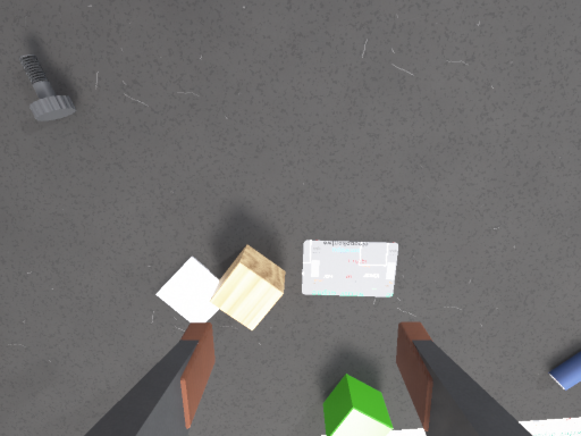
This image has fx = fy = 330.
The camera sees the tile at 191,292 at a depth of 31 centimetres.
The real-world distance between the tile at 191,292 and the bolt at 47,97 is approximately 20 centimetres.
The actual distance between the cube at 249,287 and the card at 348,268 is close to 10 centimetres.
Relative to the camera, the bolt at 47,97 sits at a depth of 25 centimetres.
